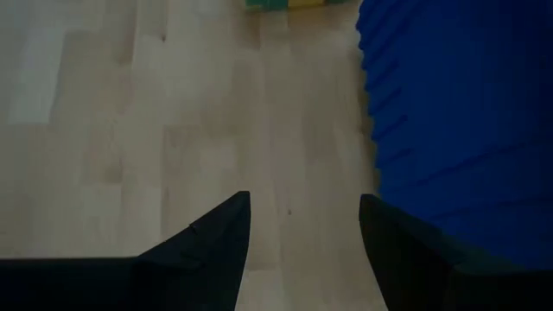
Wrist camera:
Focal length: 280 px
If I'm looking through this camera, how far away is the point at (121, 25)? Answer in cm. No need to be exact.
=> 38 centimetres
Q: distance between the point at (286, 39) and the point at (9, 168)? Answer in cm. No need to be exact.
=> 37 centimetres
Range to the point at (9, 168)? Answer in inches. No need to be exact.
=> 12 inches
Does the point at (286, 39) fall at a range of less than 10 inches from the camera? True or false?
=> False
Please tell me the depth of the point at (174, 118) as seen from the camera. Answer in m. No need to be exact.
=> 0.35 metres
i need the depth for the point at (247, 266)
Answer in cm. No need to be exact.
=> 30 centimetres
